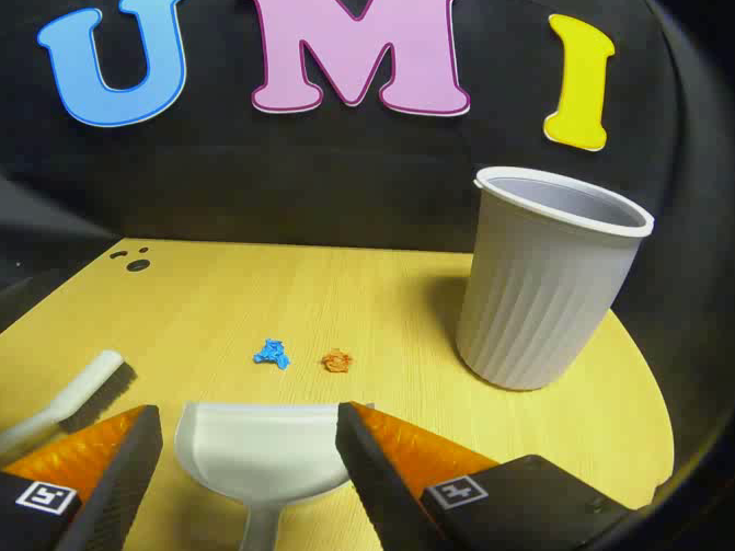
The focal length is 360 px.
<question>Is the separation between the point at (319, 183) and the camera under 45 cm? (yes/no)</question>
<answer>No</answer>
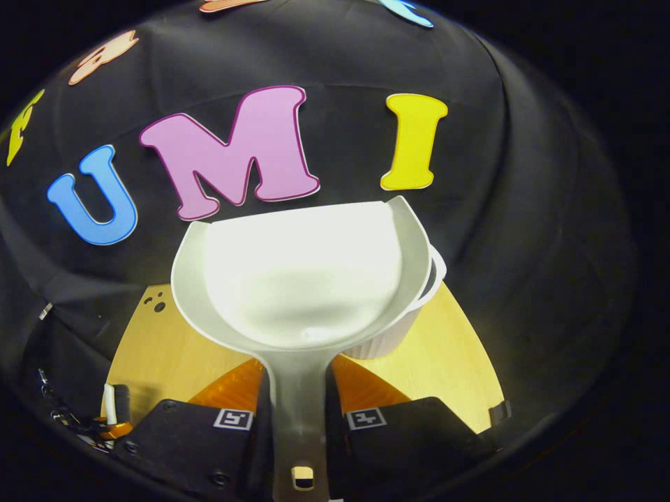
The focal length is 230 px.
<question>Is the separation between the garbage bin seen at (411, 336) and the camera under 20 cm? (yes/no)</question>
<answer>No</answer>
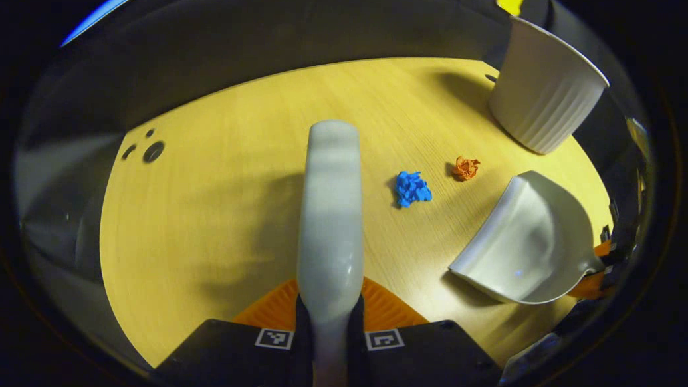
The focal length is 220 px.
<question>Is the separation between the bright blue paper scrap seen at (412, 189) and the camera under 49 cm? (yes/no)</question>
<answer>Yes</answer>
